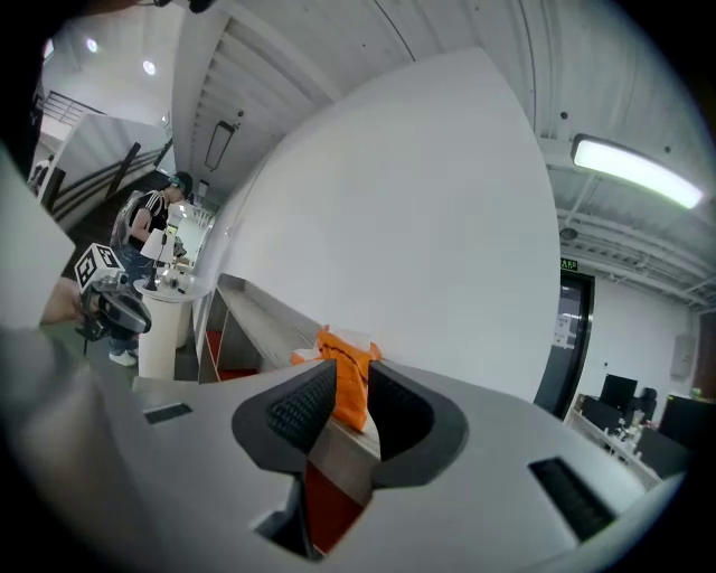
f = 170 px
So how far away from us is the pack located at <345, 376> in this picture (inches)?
6.9 in
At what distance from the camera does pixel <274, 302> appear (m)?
0.502 m
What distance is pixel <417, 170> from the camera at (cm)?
33.5 cm
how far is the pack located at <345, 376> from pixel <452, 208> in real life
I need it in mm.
321 mm
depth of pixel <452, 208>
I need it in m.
0.270 m
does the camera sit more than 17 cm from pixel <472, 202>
yes
